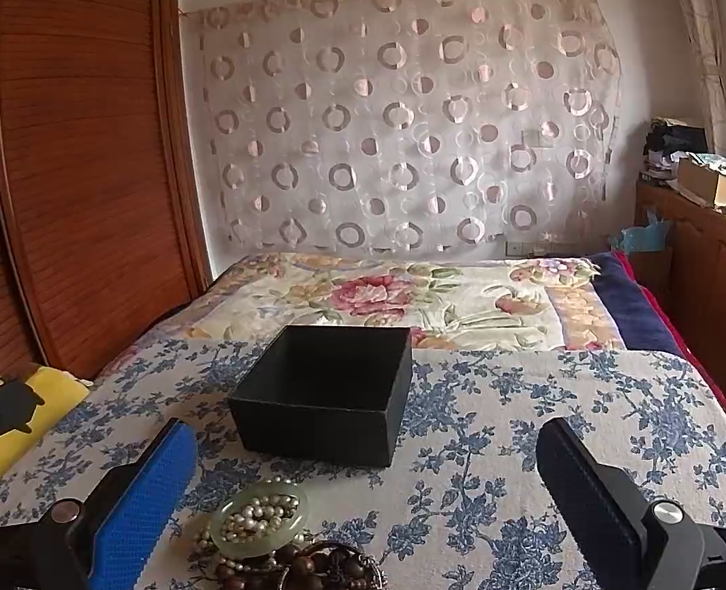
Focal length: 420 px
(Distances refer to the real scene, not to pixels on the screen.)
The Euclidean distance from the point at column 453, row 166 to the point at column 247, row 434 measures 199.0 centimetres.
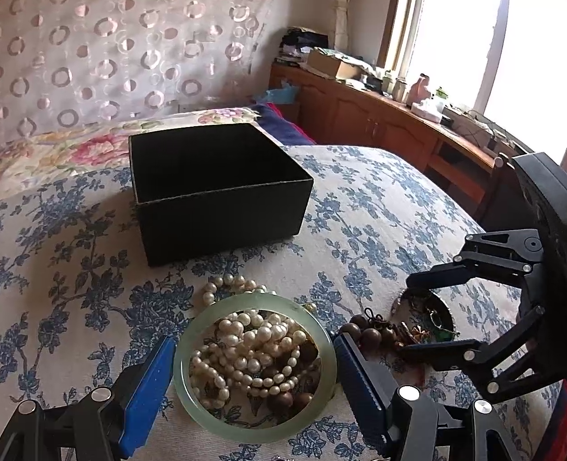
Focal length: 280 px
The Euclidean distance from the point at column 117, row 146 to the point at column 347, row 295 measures 109.4 centimetres.
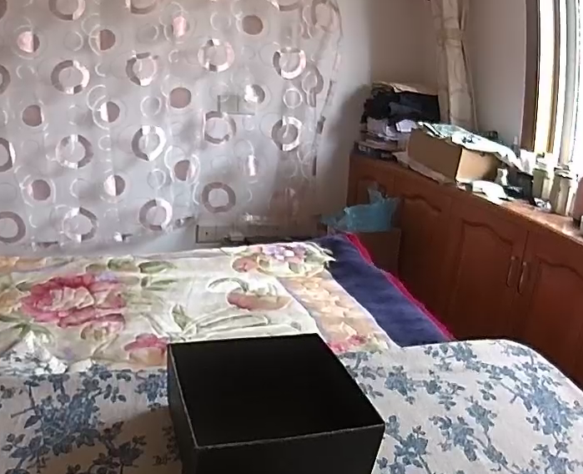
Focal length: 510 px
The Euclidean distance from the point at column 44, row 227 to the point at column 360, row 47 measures 169.1 centimetres.
